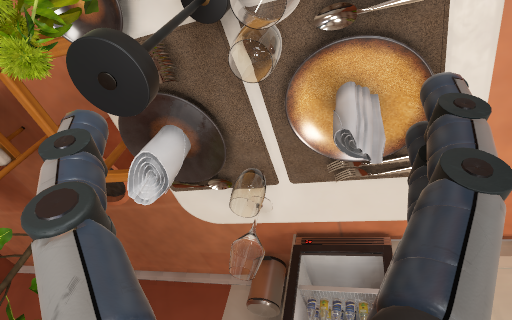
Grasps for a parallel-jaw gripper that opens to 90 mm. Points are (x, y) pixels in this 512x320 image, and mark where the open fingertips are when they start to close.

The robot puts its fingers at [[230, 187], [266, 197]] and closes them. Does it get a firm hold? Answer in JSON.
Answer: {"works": true}

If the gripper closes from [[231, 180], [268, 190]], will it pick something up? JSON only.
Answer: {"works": false, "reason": "slips"}

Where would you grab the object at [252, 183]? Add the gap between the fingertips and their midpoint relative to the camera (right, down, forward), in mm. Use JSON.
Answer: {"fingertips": [[232, 186], [266, 199]], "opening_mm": 85, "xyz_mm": [-15, 76, 731]}

